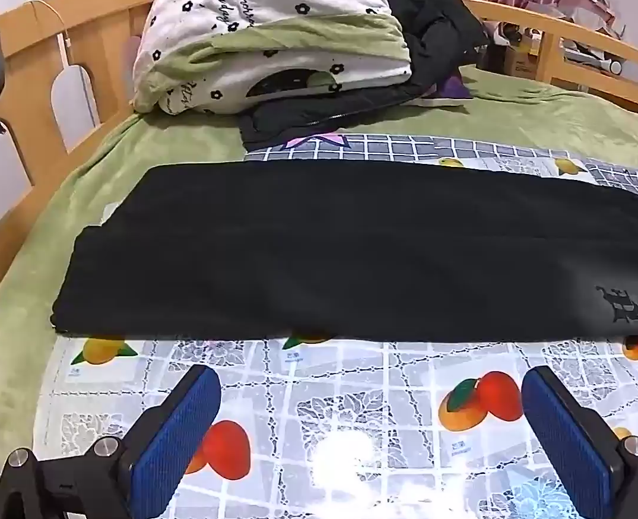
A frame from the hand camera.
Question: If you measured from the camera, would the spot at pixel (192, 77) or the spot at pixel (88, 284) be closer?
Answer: The spot at pixel (88, 284), I think.

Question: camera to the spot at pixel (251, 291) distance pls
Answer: Maybe 38.1 cm.

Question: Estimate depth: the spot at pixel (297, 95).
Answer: About 66.8 cm from the camera.

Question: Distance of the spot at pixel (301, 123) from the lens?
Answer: 65.7 cm or so.

